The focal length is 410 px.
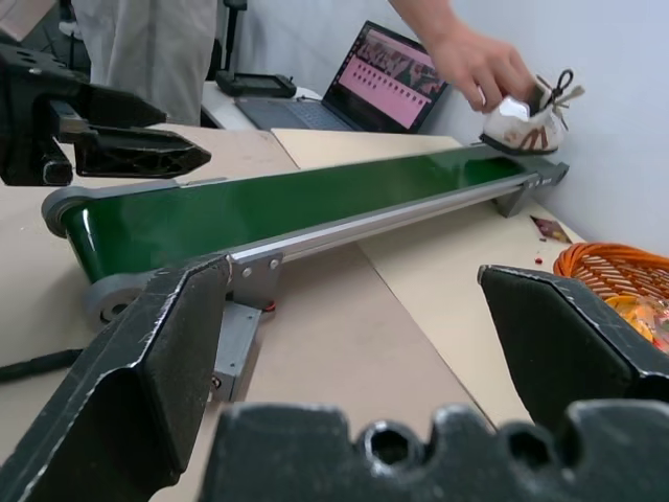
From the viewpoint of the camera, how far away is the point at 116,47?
810 mm

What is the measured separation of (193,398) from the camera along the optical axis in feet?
0.244

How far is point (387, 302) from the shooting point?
0.387 meters

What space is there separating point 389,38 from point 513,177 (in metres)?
0.540

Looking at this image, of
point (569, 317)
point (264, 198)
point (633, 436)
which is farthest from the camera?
point (264, 198)

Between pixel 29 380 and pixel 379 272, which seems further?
pixel 379 272

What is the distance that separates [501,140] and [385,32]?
543mm

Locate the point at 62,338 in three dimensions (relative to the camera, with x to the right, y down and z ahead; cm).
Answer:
(-18.0, 5.9, 27.3)

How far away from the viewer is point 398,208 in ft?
1.301

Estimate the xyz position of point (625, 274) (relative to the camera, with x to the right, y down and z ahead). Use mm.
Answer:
(332, 27, 461)

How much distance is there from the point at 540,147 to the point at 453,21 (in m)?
0.196

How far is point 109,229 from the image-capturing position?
10.43 inches

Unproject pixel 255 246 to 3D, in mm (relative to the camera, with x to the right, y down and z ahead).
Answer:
(-54, -3, 298)

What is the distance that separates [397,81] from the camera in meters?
0.876

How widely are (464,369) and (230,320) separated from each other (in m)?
0.201

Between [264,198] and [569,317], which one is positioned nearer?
[569,317]

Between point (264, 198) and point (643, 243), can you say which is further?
point (643, 243)

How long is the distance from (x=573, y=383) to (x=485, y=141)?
0.526 meters

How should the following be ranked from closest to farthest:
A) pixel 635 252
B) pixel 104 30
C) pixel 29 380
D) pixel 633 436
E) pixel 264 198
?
pixel 633 436, pixel 29 380, pixel 264 198, pixel 635 252, pixel 104 30

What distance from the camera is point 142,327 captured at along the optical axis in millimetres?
63

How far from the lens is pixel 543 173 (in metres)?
0.590

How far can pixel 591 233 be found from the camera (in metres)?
0.609

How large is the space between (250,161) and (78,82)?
0.317m
